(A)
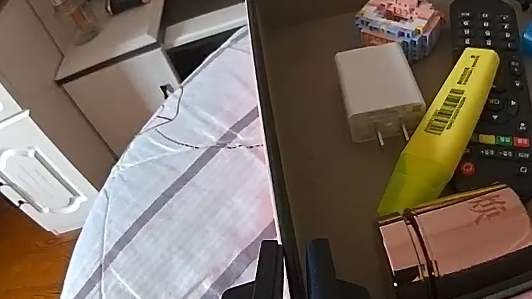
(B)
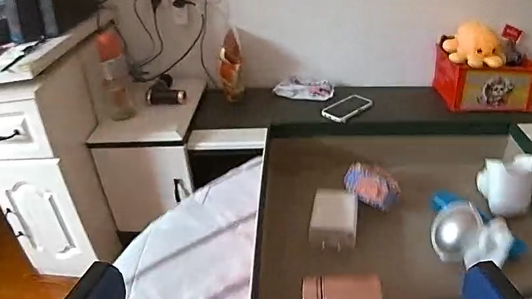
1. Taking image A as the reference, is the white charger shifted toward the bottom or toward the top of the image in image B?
toward the bottom
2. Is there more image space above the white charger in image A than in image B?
no
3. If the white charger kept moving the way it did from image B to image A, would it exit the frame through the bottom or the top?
the top
